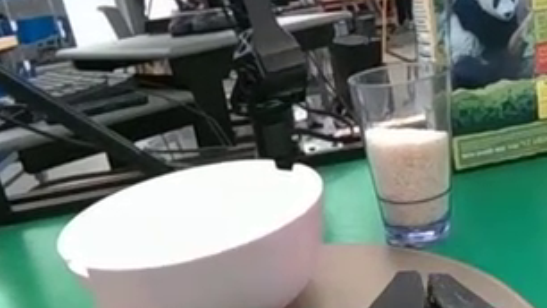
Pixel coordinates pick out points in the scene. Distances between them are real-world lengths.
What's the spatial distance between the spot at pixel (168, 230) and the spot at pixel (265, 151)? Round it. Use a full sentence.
The real-world distance between the spot at pixel (168, 230) and the spot at pixel (265, 151) is approximately 11 inches.
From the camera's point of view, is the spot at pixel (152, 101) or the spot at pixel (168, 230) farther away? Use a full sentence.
Of the spot at pixel (168, 230) and the spot at pixel (152, 101), the camera is farther from the spot at pixel (152, 101).
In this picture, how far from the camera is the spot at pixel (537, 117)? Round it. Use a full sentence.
The estimated depth of the spot at pixel (537, 117) from the camera is 24 inches.
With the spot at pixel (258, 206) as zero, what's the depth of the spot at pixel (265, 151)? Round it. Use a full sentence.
The distance from the camera to the spot at pixel (265, 151) exceeds that to the spot at pixel (258, 206) by 10 inches.
